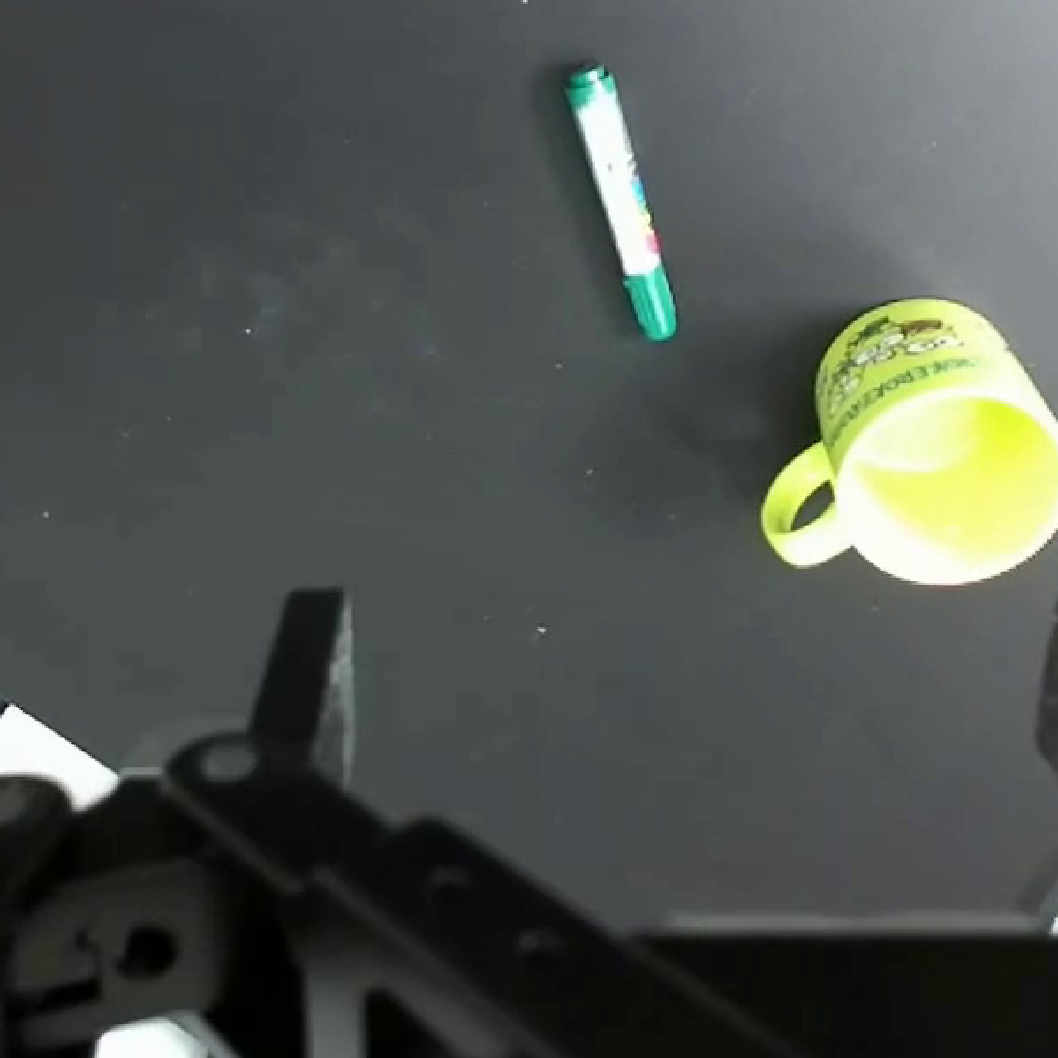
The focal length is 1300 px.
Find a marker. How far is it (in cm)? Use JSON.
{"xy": [592, 96], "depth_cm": 52.0}
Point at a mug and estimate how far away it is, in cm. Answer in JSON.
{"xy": [938, 453], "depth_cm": 55.0}
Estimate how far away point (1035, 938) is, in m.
0.096
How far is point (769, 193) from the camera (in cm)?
54.9
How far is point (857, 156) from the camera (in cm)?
53.6
